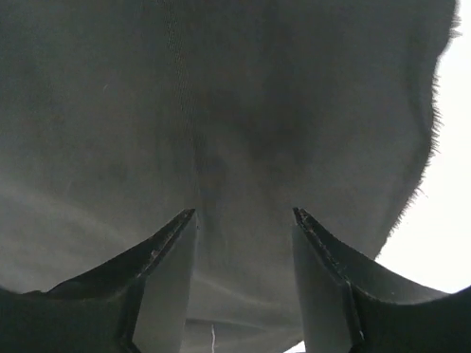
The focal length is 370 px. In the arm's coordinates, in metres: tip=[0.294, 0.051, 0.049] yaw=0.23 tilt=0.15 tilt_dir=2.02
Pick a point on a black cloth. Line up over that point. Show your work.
Black cloth: at (180, 80)
Going straight down, the gripper lands at: (246, 156)
Gap right in the picture ≈ -0.026 m
Gap up in the picture ≈ 0.041 m
Picture right, in the arm's axes = (cos(yaw), sin(yaw)) = (cos(0.23), sin(0.23)) = (0.974, 0.228)
Picture up, in the arm's axes = (-sin(yaw), cos(yaw)) = (-0.228, 0.974)
Move = gap right * picture right + gap up * picture up = -0.026 * (0.974, 0.228) + 0.041 * (-0.228, 0.974) = (-0.035, 0.034) m
Target = tip + move = (0.294, 0.051) + (-0.035, 0.034) = (0.259, 0.085) m
Distance to move = sqrt((-0.035)^2 + 0.034^2) = 0.049 m
Lined up already (within 0.02 m)? 0.049 >= 0.02, so no
